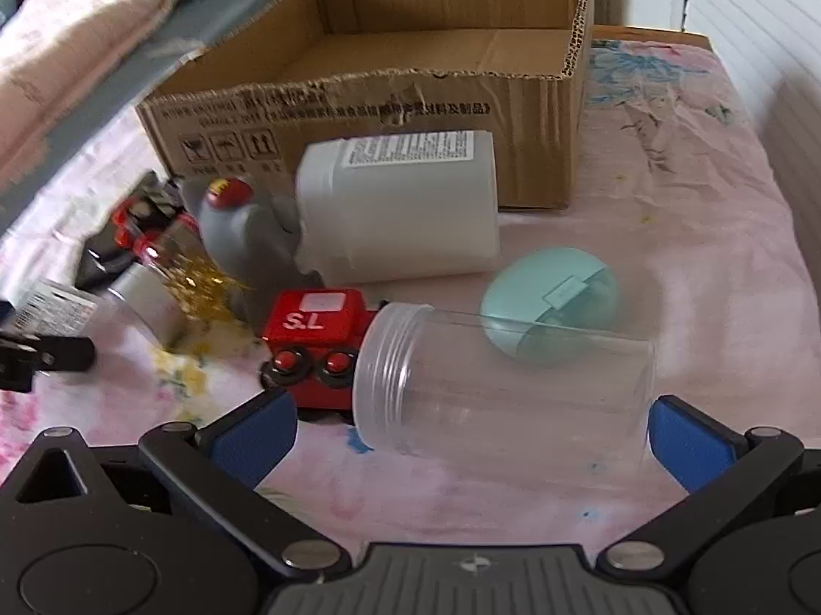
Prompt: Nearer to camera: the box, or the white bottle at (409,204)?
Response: white bottle

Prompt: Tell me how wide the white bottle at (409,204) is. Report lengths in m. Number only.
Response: 0.082

